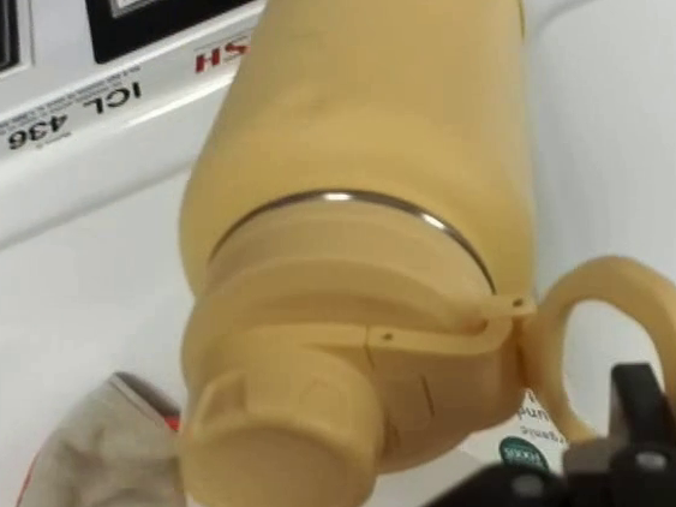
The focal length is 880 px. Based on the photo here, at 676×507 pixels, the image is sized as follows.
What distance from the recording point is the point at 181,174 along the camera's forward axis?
43.6 centimetres

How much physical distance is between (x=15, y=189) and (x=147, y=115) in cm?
6.7

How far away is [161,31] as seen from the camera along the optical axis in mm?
456

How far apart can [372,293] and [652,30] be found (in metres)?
0.330

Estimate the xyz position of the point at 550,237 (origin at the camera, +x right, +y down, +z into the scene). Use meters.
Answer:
(0.120, -0.010, 0.492)

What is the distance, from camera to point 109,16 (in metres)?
0.481

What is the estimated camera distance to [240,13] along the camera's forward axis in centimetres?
44.2

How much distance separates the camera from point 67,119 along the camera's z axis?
17.09 inches

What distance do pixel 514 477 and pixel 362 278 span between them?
5.8 cm

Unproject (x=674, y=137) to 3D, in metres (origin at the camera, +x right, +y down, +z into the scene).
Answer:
(0.184, -0.065, 0.469)

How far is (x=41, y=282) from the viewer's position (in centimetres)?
45.4

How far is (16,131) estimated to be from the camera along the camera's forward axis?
0.441 m

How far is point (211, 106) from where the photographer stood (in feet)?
1.376

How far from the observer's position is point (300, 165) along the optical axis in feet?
0.612

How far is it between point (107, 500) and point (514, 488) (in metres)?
0.383

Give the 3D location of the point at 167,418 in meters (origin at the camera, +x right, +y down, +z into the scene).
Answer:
(-0.091, 0.091, 0.504)

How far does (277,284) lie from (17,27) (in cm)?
39.1
